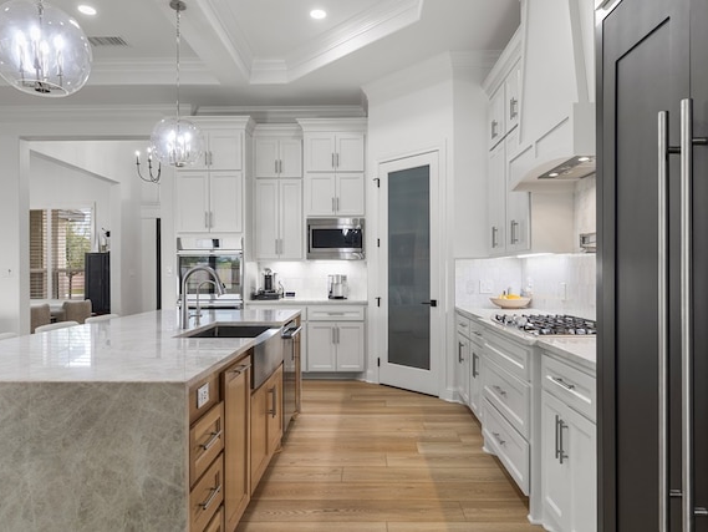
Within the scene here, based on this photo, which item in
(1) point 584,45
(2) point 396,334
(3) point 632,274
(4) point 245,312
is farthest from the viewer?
(2) point 396,334

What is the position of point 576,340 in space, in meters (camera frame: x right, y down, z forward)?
(1.04, 0.35, 2.16)

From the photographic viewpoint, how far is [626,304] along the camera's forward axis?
1119mm

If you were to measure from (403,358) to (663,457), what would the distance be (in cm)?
404

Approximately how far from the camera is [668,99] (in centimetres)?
94

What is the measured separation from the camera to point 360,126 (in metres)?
5.44

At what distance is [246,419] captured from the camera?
2321 mm

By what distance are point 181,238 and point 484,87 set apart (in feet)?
12.1

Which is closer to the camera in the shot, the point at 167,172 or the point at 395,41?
the point at 395,41

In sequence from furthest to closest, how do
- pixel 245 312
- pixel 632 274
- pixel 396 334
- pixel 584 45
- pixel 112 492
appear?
pixel 396 334, pixel 245 312, pixel 584 45, pixel 112 492, pixel 632 274

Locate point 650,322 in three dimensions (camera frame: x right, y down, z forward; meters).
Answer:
(0.65, 0.12, 1.02)

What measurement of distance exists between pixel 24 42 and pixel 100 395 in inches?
68.4

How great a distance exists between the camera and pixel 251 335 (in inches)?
130

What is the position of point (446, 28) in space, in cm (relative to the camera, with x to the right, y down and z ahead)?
(78, -201, 393)

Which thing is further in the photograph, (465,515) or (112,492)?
(465,515)

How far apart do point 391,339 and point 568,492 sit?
3.07m

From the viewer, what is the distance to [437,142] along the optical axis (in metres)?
4.56

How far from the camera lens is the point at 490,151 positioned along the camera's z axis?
434cm

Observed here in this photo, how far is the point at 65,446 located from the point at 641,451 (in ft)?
5.48

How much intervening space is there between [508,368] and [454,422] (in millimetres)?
1343

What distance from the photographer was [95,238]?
9.08m

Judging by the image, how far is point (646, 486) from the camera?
3.47ft

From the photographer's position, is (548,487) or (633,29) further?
(548,487)
